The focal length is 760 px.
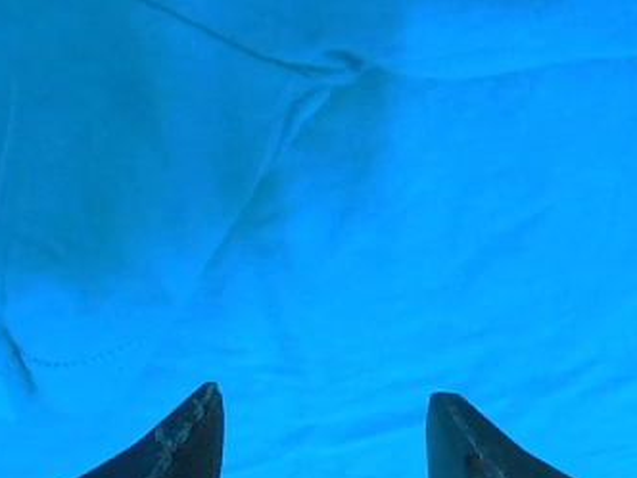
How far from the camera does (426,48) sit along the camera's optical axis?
0.171 meters

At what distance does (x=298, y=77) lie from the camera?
6.72 inches

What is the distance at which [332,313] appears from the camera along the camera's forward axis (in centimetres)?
20.6

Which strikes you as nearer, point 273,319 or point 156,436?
point 156,436

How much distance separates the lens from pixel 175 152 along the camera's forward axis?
176mm

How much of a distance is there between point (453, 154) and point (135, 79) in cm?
7.6

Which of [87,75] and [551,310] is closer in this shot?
[87,75]

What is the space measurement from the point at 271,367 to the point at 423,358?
4.4 centimetres

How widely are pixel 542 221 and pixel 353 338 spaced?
0.061 metres

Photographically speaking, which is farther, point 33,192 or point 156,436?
point 33,192

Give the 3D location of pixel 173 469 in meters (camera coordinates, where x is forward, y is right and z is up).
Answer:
(0.099, -0.019, -0.031)

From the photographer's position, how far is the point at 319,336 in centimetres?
21.0

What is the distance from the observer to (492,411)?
0.760 feet

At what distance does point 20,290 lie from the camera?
186 mm

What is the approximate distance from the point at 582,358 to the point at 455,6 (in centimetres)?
11.5

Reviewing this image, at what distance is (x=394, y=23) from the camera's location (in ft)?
0.550

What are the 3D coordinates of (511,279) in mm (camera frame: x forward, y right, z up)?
(207, 54, -11)

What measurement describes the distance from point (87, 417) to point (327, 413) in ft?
0.229

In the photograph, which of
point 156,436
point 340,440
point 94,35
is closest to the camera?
point 156,436

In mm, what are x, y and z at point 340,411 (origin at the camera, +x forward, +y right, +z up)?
(225, 7, -52)

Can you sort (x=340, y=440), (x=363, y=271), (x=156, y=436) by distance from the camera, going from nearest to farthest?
(x=156, y=436)
(x=363, y=271)
(x=340, y=440)

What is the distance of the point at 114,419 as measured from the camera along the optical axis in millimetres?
217

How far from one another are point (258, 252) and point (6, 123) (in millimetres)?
65
